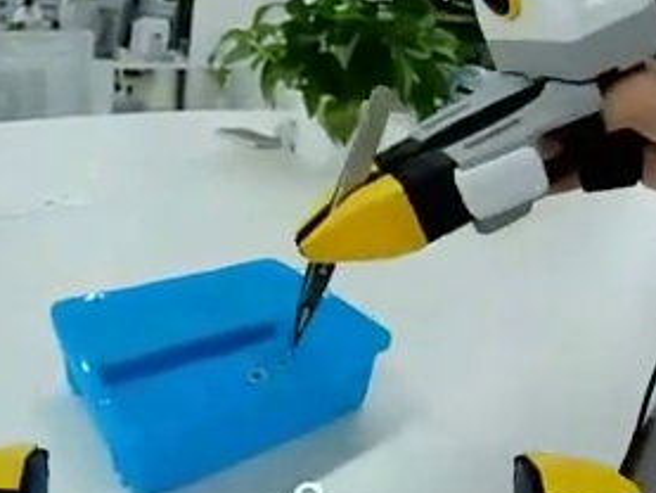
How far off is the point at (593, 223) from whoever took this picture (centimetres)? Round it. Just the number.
78
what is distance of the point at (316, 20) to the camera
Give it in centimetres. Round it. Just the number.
69
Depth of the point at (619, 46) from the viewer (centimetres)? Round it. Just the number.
16
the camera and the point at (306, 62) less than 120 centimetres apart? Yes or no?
Yes.
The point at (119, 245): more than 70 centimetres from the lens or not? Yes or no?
No.
